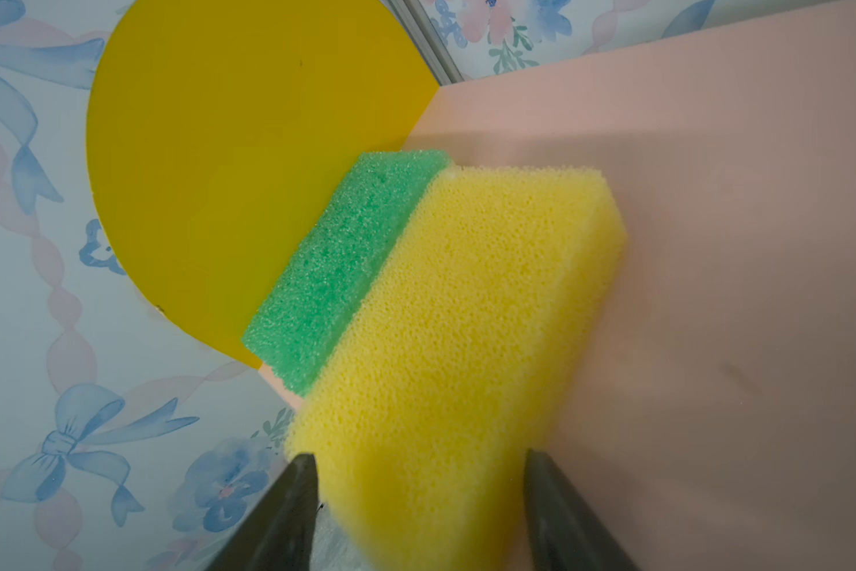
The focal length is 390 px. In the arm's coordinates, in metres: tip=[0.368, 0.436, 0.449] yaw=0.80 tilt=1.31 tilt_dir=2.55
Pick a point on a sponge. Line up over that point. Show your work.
Sponge: at (431, 403)
Spot straight below the gripper: (420, 477)
Offset right in the image ≈ 0.004 m
Offset up in the image ≈ 0.015 m
Image right, in the arm's axes = (cos(yaw), sin(yaw)) = (cos(0.80), sin(0.80)) = (0.697, 0.717)
Image up, in the arm's axes = (-sin(yaw), cos(yaw)) = (-0.717, 0.697)
Move = offset right * image right + offset up * image up = 0.004 * (0.697, 0.717) + 0.015 * (-0.717, 0.697) = (-0.008, 0.013) m
New position = tip + move = (0.368, 0.436) + (-0.008, 0.013) = (0.360, 0.449) m
Distance to move = sqrt((-0.008)^2 + 0.013^2) = 0.015 m
Lined up before the move (within 0.02 m)? 0.015 < 0.02, so yes
